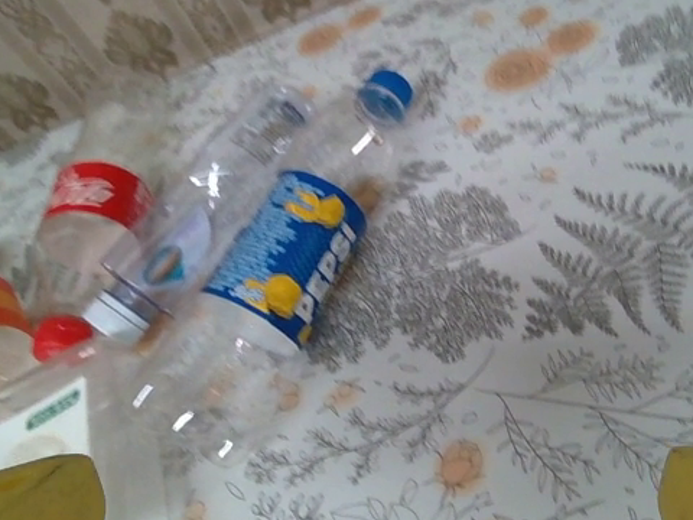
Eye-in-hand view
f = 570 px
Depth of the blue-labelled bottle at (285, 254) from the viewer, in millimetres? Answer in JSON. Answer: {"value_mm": 265}
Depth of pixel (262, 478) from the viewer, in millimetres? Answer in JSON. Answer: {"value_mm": 266}
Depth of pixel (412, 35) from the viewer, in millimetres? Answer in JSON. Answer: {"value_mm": 424}
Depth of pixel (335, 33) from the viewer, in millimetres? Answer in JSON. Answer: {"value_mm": 463}
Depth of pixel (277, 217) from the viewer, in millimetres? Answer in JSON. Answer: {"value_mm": 273}
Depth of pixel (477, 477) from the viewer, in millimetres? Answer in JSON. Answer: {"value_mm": 229}
